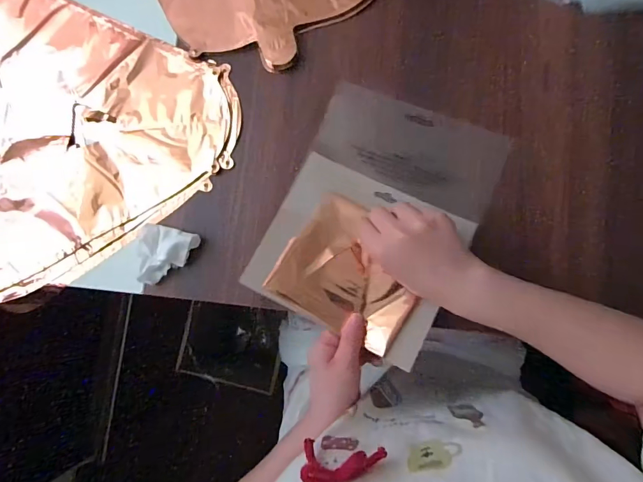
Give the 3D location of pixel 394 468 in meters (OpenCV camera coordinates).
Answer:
(0.052, 0.164, 0.278)

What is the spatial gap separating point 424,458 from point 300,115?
0.354m

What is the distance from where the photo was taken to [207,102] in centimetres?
45.6

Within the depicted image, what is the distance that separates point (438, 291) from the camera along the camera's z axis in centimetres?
33.6

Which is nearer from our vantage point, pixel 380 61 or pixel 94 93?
pixel 380 61

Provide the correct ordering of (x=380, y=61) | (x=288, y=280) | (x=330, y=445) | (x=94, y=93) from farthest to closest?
1. (x=94, y=93)
2. (x=380, y=61)
3. (x=288, y=280)
4. (x=330, y=445)

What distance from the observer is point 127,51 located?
18.73 inches

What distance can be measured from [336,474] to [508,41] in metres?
0.450

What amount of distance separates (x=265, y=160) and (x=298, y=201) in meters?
0.070

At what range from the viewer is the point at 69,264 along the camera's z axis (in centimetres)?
46.2

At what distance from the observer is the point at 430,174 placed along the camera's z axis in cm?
41.5

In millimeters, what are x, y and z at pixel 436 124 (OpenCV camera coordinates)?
(124, -126, 418)

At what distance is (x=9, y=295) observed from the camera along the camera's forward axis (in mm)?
469

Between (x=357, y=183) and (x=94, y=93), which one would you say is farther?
(x=94, y=93)

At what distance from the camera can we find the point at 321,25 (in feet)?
1.455

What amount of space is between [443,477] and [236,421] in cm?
74.2

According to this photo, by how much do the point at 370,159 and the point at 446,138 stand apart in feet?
0.276

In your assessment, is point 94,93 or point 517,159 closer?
point 517,159

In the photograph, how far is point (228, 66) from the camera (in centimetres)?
46.1

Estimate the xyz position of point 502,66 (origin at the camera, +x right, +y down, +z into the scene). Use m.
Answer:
(0.196, -0.189, 0.419)

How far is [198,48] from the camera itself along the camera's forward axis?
0.464m

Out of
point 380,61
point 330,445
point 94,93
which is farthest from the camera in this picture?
point 94,93

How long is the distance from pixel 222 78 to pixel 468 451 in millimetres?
448
